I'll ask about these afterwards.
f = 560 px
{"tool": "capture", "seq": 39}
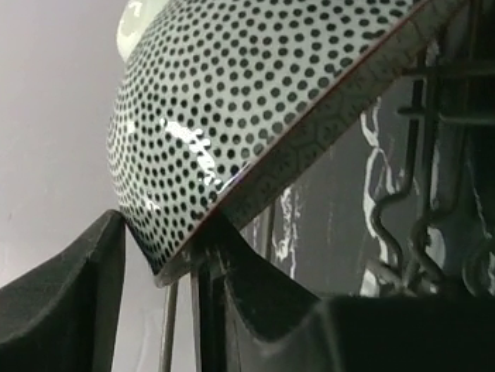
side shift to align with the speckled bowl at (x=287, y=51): right by 2.6cm
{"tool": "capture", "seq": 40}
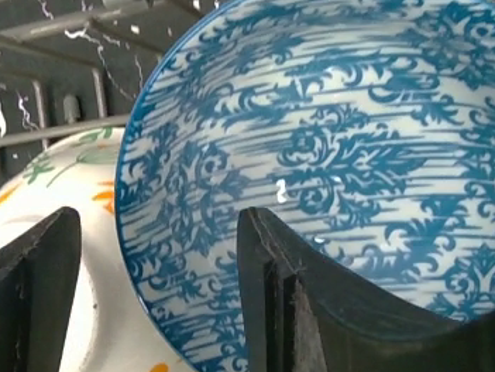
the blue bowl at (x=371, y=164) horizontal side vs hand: right
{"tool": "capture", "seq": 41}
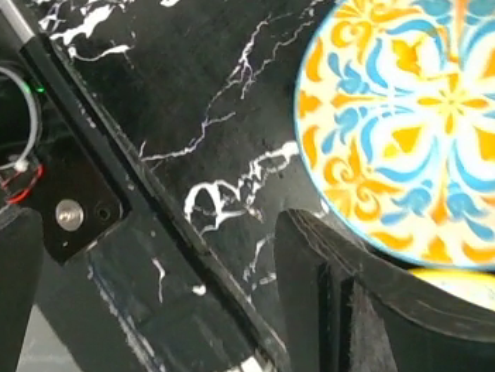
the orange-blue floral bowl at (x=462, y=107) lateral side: right
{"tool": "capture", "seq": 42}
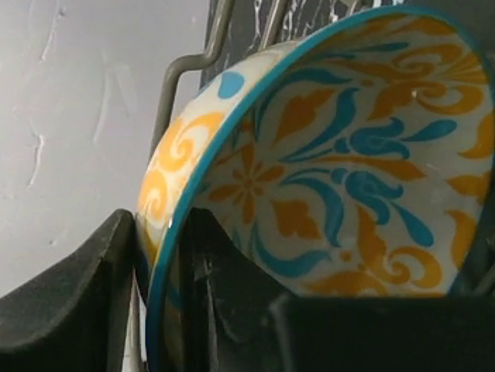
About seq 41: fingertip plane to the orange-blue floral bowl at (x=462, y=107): 8.9cm
